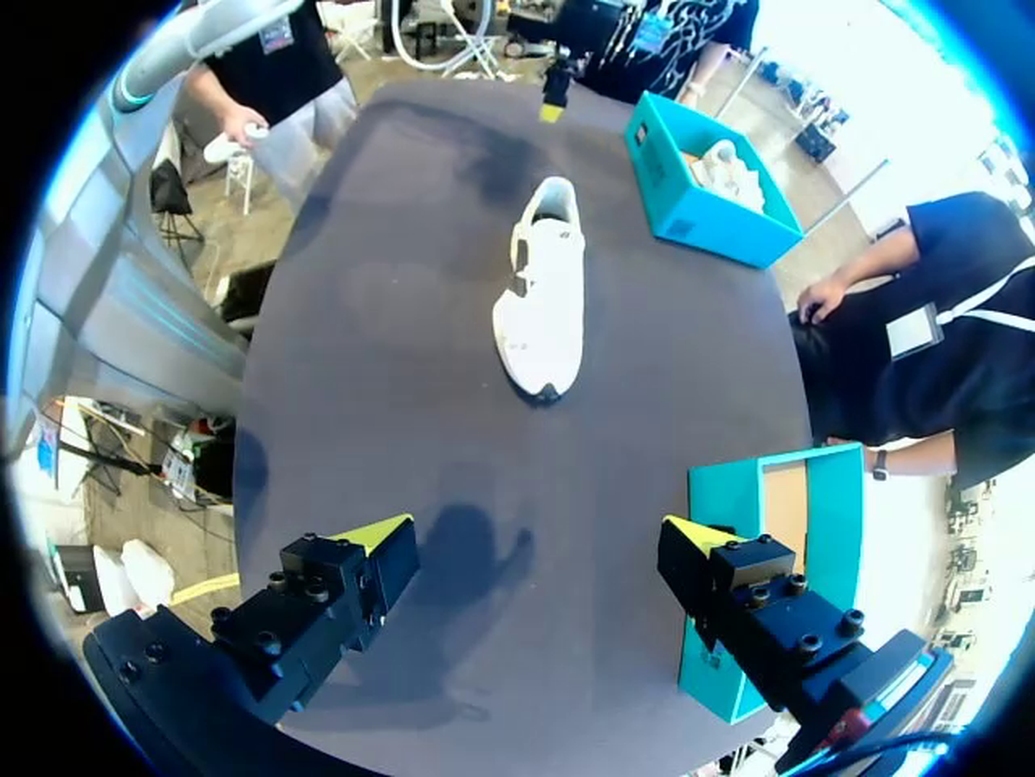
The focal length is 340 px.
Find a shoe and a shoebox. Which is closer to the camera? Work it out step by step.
Shoe: at (537, 316), depth ≈ 37.9 cm
Shoebox: at (691, 217), depth ≈ 48.3 cm
Compare the depths: 37.9 < 48.3
Closer: shoe
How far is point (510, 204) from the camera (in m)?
0.500
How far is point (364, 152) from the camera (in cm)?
48.2
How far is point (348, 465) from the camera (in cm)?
36.3
